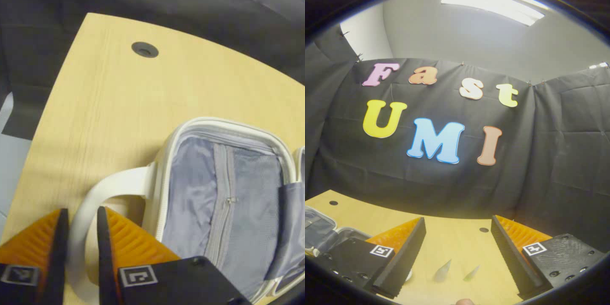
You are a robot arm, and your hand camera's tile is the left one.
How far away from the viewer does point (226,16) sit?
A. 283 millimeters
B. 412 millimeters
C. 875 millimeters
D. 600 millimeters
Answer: D
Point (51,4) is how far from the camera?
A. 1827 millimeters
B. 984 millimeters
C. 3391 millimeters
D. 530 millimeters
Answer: D
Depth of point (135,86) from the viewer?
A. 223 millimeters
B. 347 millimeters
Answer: B
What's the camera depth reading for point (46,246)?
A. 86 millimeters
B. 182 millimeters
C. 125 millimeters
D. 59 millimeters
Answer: A
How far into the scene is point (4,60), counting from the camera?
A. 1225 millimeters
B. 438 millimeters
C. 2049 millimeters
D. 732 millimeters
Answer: D
